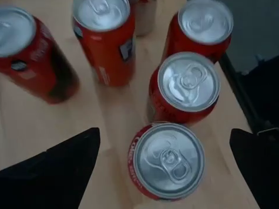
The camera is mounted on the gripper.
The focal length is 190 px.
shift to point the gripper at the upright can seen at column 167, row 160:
Right 0.3 centimetres / down 3.3 centimetres
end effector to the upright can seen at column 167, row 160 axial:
2.3 centimetres
